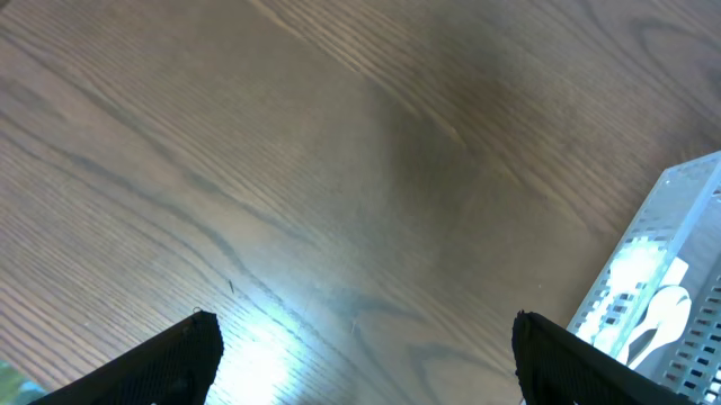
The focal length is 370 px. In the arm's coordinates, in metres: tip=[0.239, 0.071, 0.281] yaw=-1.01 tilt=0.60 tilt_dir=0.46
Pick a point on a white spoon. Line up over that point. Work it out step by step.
White spoon: pixel (671, 326)
Going straight down, the gripper lands at: (342, 273)
Offset right in the image ≈ 0.342 m
Offset up in the image ≈ -0.053 m
Image right, in the arm's axes = (cos(yaw), sin(yaw)) = (cos(-1.01), sin(-1.01)) = (0.532, -0.847)
Image up, in the arm's axes = (-sin(yaw), cos(yaw)) = (0.847, 0.532)
Move = offset right * image right + offset up * image up = 0.342 * (0.532, -0.847) + (-0.053) * (0.847, 0.532) = (0.137, -0.318) m
New position = tip + move = (0.239, 0.071) + (0.137, -0.318) = (0.376, -0.247) m
Length of the move = sqrt(0.137^2 + (-0.318)^2) = 0.346 m
Lined up already (within 0.02 m)? 0.346 >= 0.02, so no
